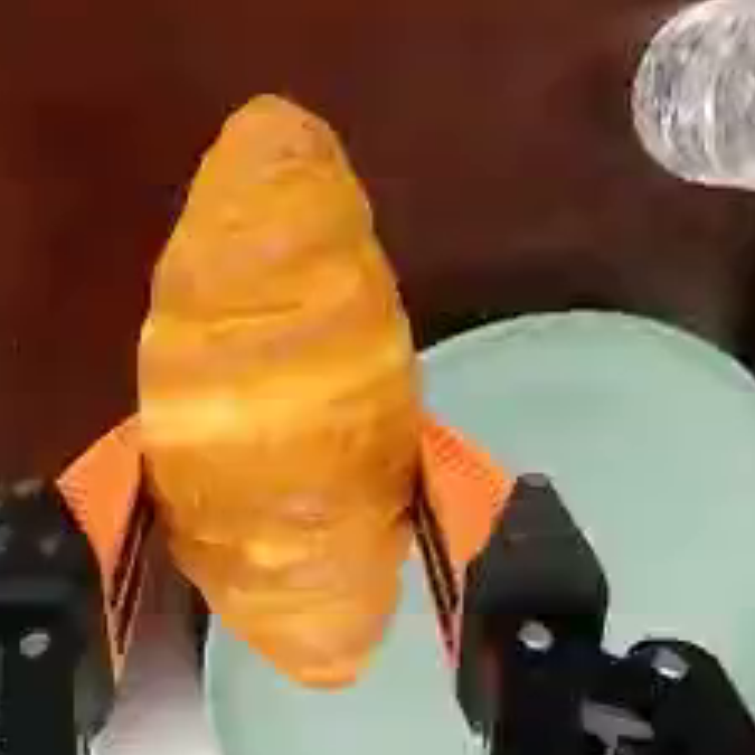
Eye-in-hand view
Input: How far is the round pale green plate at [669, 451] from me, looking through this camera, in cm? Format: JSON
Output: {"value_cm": 32.0}
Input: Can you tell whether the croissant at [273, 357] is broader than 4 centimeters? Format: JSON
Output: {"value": true}
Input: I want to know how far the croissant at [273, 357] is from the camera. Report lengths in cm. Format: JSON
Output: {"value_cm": 16.0}
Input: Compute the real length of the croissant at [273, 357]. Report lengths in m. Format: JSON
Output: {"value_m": 0.126}
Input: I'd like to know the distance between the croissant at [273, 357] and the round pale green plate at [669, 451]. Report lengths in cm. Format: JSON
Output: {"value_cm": 22.8}
